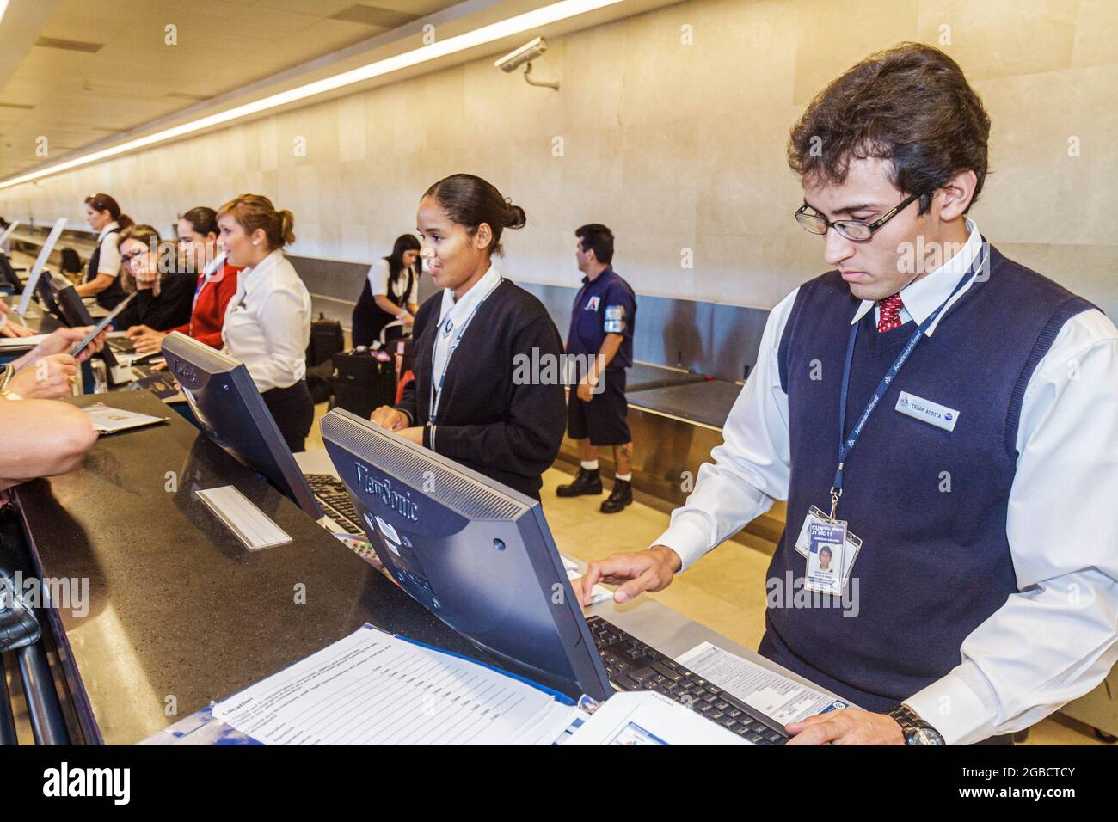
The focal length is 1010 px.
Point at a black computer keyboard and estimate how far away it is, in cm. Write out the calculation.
Location: (678, 683)
Endpoints: (586, 621), (785, 742)
Size in pixels = sqrt((785 - 586)^2 + (742 - 621)^2) = 233 px
Real size ≈ 24.3 cm
Distance = focal length * real size / size in pixels = 1010 * 24.3 / 233 = 105.3 cm
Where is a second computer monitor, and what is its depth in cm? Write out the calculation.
Location: (468, 555)
Endpoints: (327, 414), (608, 694)
Size in pixels = sqrt((608 - 327)^2 + (694 - 414)^2) = 397 px
Real size ≈ 35.5 cm
Distance = focal length * real size / size in pixels = 1010 * 35.5 / 397 = 90.3 cm
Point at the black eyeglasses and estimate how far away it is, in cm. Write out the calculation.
Location: (849, 225)
Endpoints: (801, 225), (924, 193)
Size in pixels = sqrt((924 - 801)^2 + (225 - 193)^2) = 127 px
Real size ≈ 14.2 cm
Distance = focal length * real size / size in pixels = 1010 * 14.2 / 127 = 112.9 cm
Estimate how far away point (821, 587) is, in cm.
121.0
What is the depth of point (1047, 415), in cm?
103.6
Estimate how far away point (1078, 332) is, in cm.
104.3
